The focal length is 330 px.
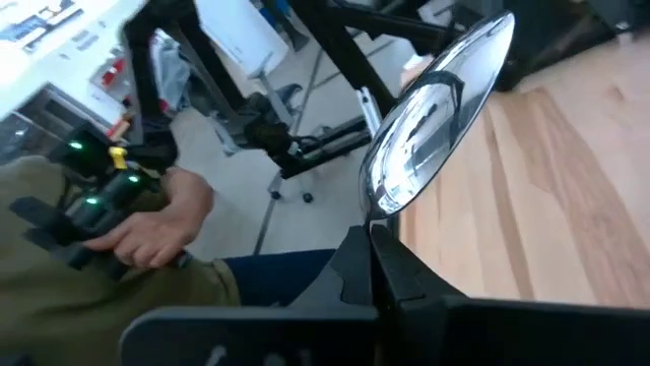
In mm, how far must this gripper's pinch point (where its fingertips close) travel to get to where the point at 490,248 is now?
301

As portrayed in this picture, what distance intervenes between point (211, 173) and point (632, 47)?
3316mm

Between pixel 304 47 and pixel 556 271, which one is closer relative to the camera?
pixel 556 271

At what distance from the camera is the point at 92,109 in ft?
12.234

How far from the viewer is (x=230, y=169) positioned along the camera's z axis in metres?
3.088

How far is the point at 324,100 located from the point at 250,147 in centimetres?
197.6

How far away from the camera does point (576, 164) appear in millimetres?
348

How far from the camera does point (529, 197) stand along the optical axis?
0.359 m

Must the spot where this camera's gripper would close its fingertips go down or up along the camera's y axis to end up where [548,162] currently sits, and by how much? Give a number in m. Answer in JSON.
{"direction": "up", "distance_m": 0.044}

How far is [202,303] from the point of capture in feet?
2.085

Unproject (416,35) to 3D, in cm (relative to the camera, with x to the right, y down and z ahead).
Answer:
(12.0, -20.1, 44.2)

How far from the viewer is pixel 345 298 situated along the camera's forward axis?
62mm

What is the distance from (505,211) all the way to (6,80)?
4.755 metres

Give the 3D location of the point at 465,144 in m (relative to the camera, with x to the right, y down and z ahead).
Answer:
(0.194, -0.056, 0.463)

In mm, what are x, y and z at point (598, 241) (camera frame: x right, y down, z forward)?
(245, 51, 295)

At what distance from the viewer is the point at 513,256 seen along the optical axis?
0.334 m

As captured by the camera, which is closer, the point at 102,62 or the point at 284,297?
the point at 284,297

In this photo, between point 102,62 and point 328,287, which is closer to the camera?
point 328,287

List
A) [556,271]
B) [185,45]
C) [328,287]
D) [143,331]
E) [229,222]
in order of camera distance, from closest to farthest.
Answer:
[143,331] → [328,287] → [556,271] → [185,45] → [229,222]

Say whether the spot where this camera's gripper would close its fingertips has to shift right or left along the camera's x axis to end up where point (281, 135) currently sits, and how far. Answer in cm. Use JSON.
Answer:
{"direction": "left", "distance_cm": 10.1}

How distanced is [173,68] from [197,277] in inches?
42.16

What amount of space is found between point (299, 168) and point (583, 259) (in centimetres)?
48.4

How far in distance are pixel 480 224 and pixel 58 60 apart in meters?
4.661

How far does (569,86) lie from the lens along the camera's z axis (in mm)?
410

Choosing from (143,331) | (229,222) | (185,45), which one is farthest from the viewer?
(229,222)

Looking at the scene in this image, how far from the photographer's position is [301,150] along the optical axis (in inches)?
25.97

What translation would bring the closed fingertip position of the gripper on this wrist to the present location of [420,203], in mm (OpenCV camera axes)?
(117, 8, 343)
